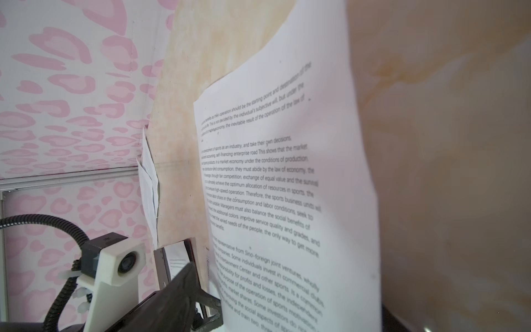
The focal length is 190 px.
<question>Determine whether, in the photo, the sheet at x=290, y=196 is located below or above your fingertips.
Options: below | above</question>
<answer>above</answer>
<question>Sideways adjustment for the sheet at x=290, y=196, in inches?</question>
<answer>Right by 0.7 in.</answer>
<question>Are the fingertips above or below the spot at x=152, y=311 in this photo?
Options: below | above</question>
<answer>above</answer>
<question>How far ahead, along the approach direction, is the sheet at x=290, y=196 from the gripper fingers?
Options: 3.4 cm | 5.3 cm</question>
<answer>3.4 cm</answer>
